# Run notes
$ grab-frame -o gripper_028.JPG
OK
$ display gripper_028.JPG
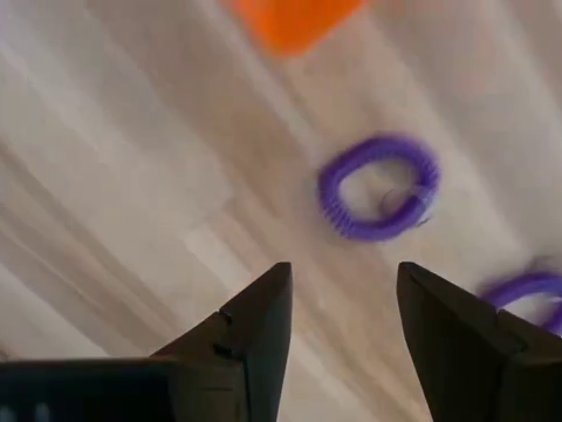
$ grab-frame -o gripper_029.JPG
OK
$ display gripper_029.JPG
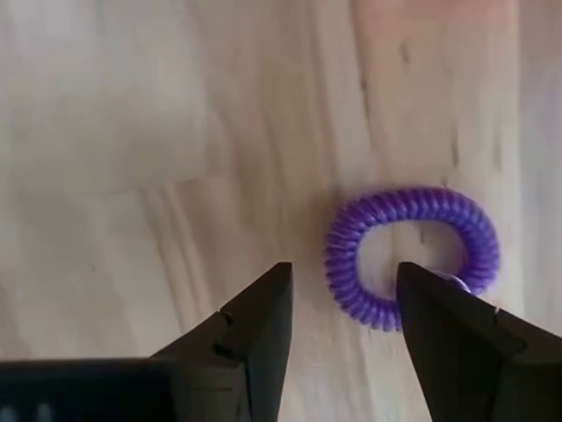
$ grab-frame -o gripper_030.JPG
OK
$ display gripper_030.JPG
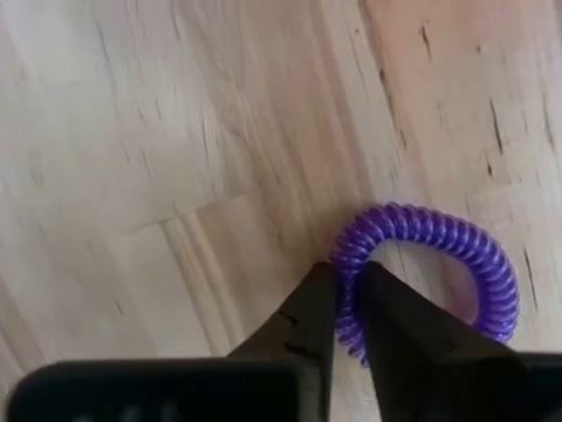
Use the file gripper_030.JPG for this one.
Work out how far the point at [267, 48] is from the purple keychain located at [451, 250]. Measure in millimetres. 67 millimeters.
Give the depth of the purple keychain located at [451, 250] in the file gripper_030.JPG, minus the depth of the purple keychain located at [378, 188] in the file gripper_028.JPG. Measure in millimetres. -87 millimeters.
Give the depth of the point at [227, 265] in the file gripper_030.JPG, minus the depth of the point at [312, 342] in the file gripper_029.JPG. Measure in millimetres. -35 millimeters.
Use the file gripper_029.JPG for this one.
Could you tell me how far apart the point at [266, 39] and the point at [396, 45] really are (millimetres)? 38 millimeters.
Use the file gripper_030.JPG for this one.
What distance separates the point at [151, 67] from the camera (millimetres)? 92 millimeters.
